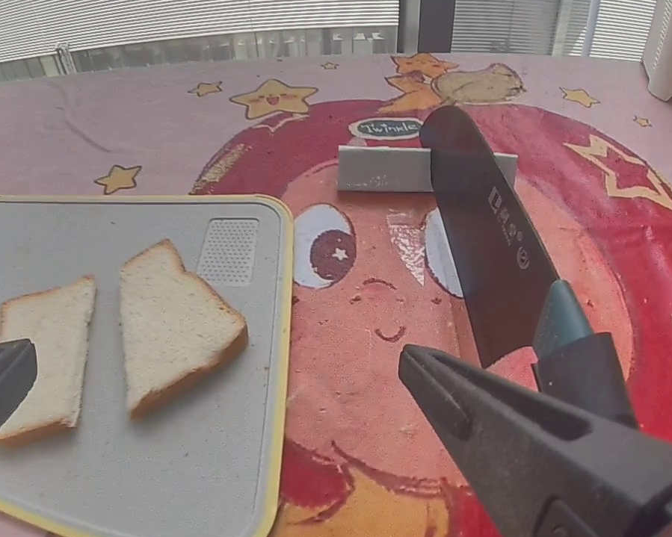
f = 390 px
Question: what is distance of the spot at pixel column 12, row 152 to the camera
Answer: 27.9 cm.

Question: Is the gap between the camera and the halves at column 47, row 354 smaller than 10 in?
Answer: Yes.

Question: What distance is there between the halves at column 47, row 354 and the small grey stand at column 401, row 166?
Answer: 22.3 cm.

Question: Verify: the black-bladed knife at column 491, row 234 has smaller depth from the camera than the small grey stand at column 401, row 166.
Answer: Yes.

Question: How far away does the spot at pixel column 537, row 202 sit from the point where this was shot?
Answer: 25.5 cm.

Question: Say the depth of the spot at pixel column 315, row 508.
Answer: 14.3 cm.

